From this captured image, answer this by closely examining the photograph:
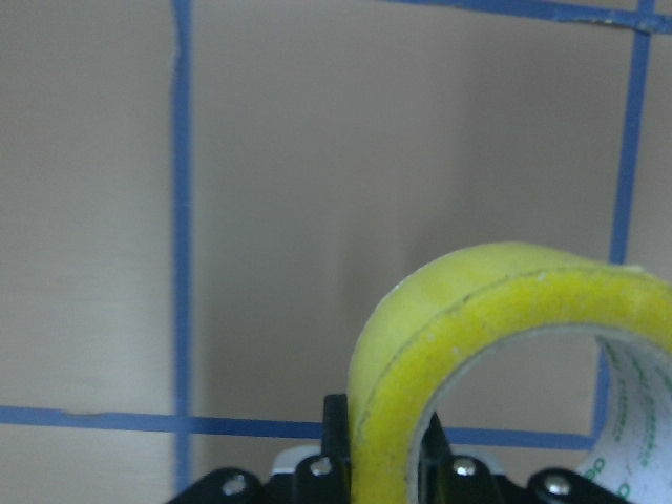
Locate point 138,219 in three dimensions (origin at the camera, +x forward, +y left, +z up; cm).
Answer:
(25.9, 10.7, 1.8)

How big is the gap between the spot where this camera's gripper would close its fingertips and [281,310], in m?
0.121

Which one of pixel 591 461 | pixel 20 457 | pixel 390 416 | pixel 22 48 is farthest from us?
pixel 20 457

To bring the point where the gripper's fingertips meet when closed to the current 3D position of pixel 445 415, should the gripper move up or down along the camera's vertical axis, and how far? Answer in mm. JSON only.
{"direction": "down", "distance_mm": 36}

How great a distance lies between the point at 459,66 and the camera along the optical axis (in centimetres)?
26.2

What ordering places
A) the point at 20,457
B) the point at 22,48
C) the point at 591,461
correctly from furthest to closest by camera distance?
the point at 20,457 → the point at 22,48 → the point at 591,461

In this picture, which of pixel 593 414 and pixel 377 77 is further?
pixel 593 414

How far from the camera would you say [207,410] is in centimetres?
27.3

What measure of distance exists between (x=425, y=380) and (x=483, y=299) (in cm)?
2.5

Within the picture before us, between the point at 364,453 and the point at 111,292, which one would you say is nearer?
the point at 364,453

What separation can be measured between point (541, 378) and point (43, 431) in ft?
0.928

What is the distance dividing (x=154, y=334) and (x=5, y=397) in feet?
0.289

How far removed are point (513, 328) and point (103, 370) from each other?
0.757ft

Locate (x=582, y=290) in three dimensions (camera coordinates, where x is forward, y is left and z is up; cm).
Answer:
(12.1, -6.0, -0.9)

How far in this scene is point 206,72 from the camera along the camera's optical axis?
25.3 centimetres

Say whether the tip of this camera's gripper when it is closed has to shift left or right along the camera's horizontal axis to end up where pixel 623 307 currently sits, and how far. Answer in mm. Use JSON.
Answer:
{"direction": "right", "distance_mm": 59}

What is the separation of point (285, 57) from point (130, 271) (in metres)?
0.140

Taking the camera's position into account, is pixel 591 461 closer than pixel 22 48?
Yes

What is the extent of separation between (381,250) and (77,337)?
0.172 meters

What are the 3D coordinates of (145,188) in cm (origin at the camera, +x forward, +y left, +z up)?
(25.8, 10.2, 3.5)

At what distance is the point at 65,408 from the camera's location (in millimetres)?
267

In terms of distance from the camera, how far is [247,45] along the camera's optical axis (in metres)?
0.253

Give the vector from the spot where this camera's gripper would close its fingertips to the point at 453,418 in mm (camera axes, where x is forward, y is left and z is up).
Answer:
(123, -54, -38)

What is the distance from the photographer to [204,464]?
27.6 centimetres

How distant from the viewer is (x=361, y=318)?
0.898 ft

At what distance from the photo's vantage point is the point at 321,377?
27.6 cm

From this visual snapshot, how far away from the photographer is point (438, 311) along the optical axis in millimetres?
123
